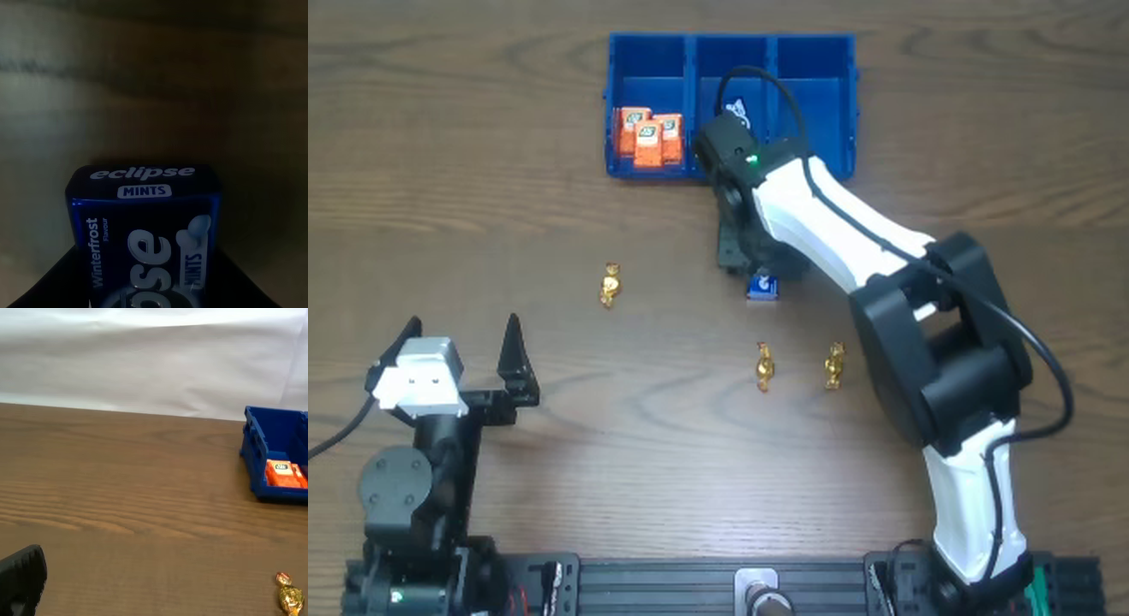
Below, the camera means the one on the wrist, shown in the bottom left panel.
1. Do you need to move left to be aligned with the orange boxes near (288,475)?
Nope.
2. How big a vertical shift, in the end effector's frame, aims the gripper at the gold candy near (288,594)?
14.6 centimetres down.
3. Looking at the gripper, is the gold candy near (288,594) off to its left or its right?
Right.
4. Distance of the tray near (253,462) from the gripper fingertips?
Approximately 33.0 centimetres.
